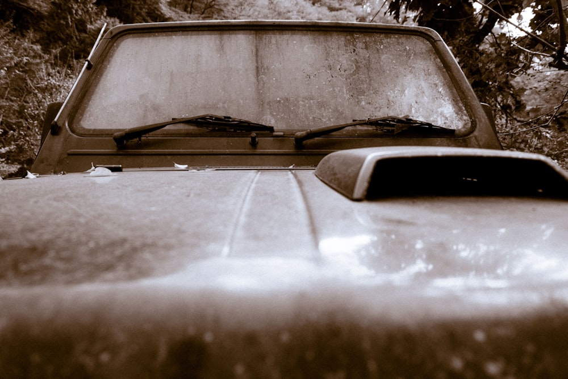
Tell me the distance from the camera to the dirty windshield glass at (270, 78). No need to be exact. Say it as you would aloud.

four feet

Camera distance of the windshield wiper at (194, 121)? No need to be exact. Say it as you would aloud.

four feet

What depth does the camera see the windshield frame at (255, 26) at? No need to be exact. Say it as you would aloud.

five feet

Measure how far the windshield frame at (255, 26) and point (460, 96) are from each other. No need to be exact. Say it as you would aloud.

two feet

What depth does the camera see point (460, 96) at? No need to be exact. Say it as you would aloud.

four feet

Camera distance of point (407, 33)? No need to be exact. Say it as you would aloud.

five feet

